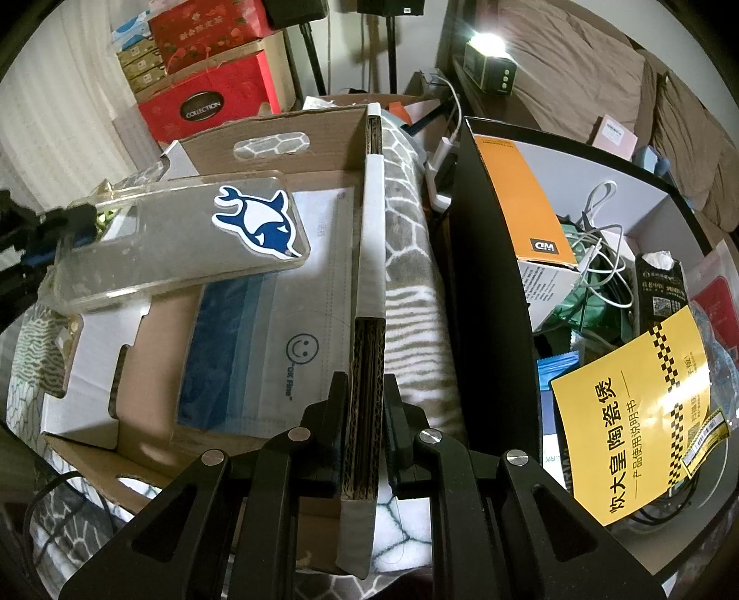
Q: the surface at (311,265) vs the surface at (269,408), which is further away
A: The surface at (311,265)
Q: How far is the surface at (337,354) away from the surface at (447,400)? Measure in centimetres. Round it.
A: 6 cm
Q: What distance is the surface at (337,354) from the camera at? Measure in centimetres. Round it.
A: 14 cm
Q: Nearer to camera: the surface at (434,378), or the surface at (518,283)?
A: The surface at (518,283)
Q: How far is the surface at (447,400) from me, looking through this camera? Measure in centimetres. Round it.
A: 13 cm
